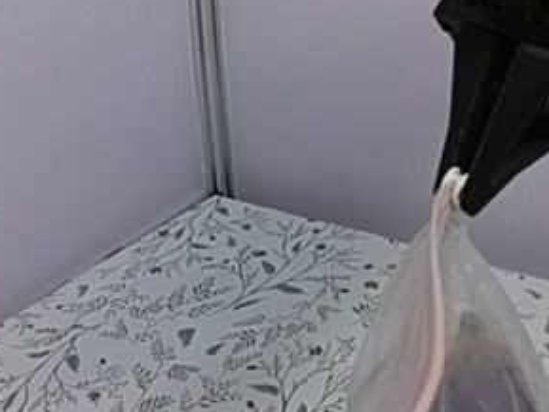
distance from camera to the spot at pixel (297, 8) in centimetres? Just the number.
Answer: 80.8
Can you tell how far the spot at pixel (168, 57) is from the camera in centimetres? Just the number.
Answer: 86.0
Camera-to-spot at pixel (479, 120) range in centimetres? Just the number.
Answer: 27.3
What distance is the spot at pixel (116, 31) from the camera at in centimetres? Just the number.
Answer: 77.6
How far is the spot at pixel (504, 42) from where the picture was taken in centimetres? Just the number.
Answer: 26.4
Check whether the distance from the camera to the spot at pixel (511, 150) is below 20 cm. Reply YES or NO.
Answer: NO
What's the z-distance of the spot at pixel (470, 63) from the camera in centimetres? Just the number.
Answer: 27.3
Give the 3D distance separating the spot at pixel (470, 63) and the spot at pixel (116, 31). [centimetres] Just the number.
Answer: 59.8
